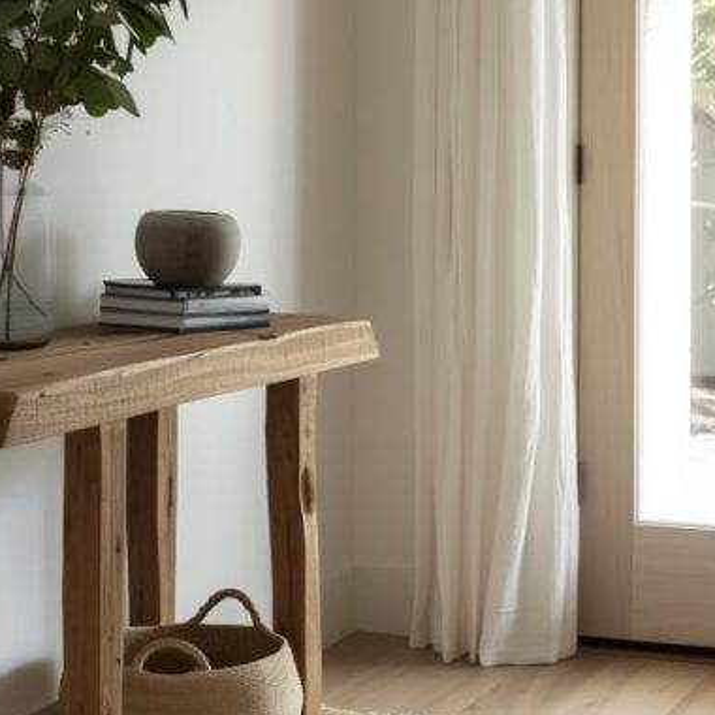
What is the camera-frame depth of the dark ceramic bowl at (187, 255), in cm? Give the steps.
Opposite edges: (133, 250), (240, 250)
Real size across the line of sight: about 18.0 cm
Size in pixels = 240 - 133 = 107 px
Focal length: about 2090 px
Depth = focal length * real size / size in pixels = 2090 * 18.0 / 107 = 351.6 cm
